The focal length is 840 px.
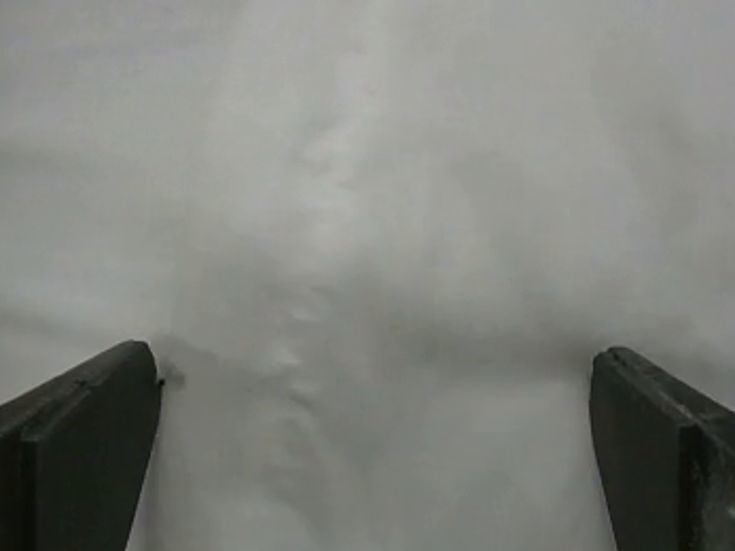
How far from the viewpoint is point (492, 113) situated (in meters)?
0.18

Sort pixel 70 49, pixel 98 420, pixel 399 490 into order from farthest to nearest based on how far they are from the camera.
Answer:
1. pixel 70 49
2. pixel 399 490
3. pixel 98 420

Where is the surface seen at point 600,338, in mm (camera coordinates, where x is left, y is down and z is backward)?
(-48, 13, -171)

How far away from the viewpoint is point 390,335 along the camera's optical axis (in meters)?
0.17

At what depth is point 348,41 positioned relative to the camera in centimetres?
19.2

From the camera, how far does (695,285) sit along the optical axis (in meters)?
0.17

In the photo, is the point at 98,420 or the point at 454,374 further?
the point at 454,374

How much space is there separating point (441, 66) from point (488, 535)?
0.10 metres

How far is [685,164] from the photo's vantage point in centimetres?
17.7

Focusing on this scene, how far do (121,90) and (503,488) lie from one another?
121mm

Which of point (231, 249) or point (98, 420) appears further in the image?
point (231, 249)

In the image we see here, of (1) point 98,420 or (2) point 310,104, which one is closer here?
(1) point 98,420

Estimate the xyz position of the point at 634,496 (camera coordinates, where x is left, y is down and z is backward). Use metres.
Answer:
(-0.043, 0.036, -0.133)

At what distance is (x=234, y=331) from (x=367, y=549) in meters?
0.05

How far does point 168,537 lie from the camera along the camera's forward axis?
6.68 inches

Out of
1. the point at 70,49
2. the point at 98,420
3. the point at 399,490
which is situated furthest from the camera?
the point at 70,49

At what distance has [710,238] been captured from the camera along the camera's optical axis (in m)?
0.17

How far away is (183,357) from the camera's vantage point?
174 millimetres

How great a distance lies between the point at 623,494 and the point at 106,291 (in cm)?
11.2

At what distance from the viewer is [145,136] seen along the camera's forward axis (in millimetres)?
186

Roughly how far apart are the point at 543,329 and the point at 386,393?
0.04 meters

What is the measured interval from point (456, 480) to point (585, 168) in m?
0.07

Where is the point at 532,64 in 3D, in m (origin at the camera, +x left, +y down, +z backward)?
(-0.038, -0.048, -0.187)
